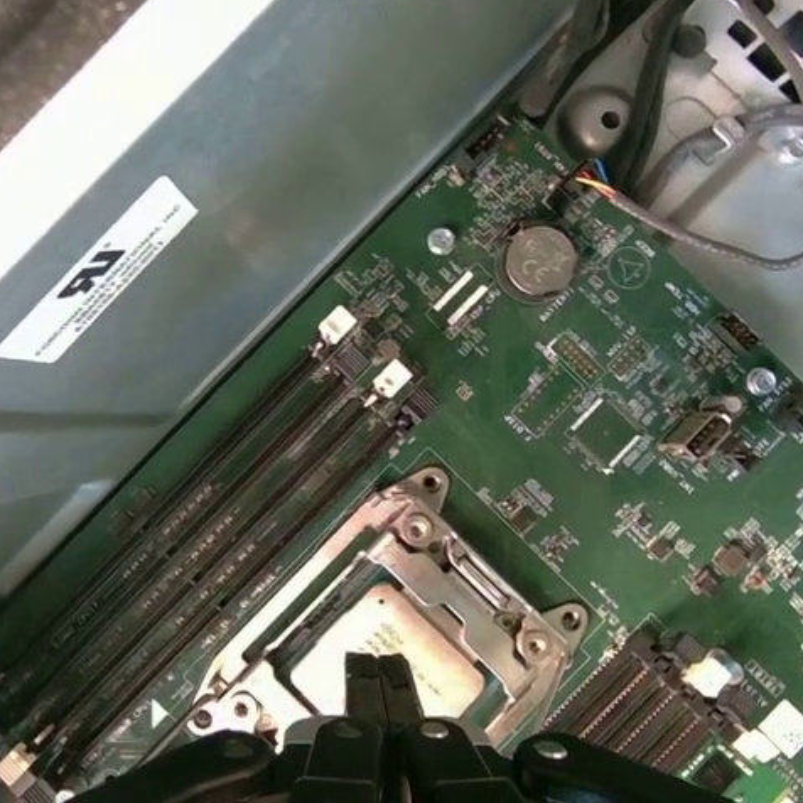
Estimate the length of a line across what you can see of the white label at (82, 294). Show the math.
Actual size ≈ 3.0 cm
Endpoints: (19, 360), (181, 192)
Size in the image = √((181 − 19)² + (360 − 192)²) = 233 px
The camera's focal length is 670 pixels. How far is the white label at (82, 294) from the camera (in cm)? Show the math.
Depth = focal length × actual size ÷ size in the image = 670 × 3.0 ÷ 233 = 8.6 cm
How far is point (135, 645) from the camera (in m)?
0.19
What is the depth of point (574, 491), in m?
0.19
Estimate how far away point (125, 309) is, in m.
0.10
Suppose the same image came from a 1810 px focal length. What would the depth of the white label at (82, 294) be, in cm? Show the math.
Depth = focal length × actual size ÷ size in the image = 1810 × 3.0 ÷ 233 = 23.3 cm
